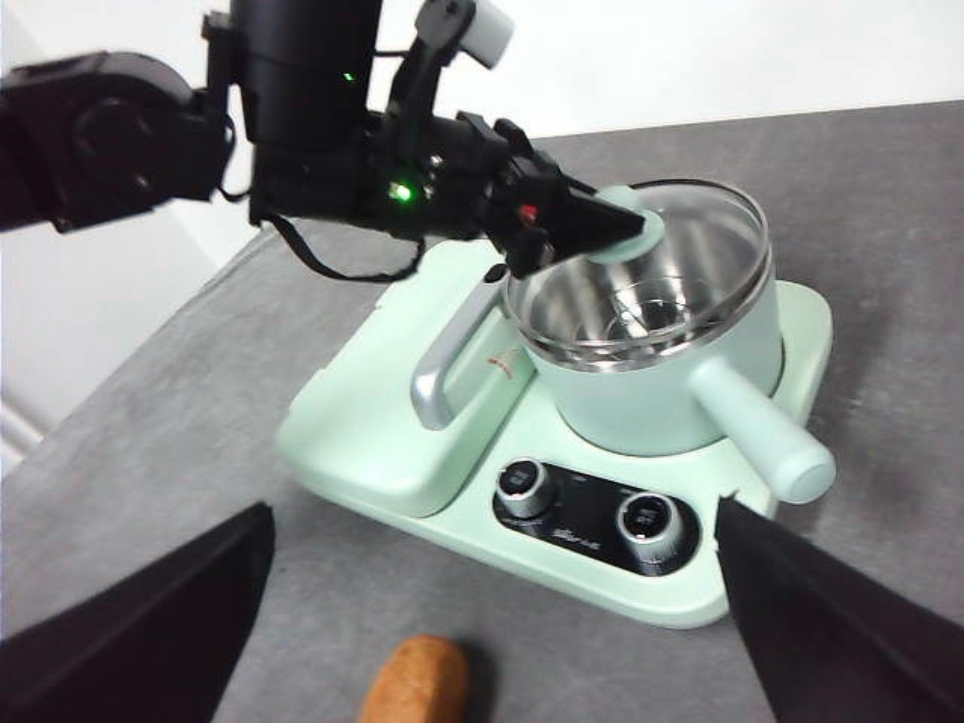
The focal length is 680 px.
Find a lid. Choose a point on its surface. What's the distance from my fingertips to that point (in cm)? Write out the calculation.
Where the fingertips would meet: pixel (499, 522), depth ≈ 12.3 cm
Lid: pixel (600, 312), depth ≈ 42.5 cm
Ahead = object depth − fingertip depth = 42.5 − 12.3 = 30.2 cm
Right of the fingertips ≈ 6.5 cm
Down from the fingertips ≈ -5.9 cm
Straight-line distance = √(ahead² + right² + down²) = √(30.2² + 6.5² + (-5.9)²) = 31.4 cm
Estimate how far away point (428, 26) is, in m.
0.309
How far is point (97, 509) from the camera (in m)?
0.691
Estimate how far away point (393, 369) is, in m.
0.523
